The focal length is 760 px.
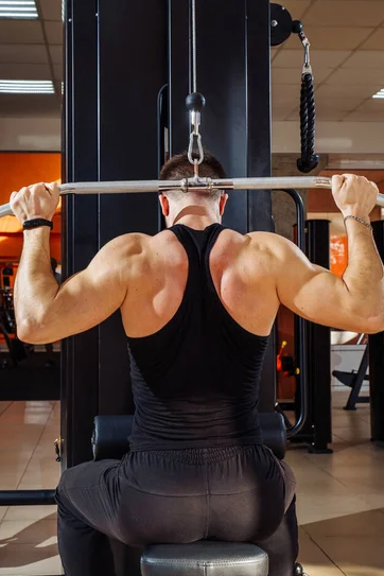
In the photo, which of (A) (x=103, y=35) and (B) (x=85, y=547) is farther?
(A) (x=103, y=35)

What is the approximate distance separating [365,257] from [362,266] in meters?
0.03

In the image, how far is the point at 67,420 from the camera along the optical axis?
94.6 inches

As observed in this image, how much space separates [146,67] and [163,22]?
15 centimetres

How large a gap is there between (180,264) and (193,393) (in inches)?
11.4

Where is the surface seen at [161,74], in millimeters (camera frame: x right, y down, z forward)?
(-94, -666, 2386)

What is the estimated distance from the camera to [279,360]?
19.7 ft

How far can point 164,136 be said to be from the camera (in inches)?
97.4

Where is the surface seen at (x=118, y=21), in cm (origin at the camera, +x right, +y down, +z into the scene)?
(-23, -82, 237)

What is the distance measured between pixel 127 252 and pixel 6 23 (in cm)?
542

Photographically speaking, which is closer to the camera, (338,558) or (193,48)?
(193,48)

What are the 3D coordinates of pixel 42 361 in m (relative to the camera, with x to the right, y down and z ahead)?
(-2.13, 1.05, 10.89)

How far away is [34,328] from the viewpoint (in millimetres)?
1643

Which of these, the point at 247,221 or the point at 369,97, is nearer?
the point at 247,221

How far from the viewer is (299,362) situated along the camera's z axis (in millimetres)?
2800

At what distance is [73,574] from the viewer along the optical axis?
1.92 metres

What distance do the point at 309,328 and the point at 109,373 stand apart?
3446mm

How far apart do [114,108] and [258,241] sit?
0.80m

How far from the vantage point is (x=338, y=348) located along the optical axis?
9.98m

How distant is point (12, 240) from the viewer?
30.9ft

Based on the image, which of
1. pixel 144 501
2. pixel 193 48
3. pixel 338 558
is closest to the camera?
pixel 144 501

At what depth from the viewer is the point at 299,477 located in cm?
477

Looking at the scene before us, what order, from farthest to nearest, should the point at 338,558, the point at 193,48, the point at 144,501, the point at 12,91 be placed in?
1. the point at 12,91
2. the point at 338,558
3. the point at 193,48
4. the point at 144,501
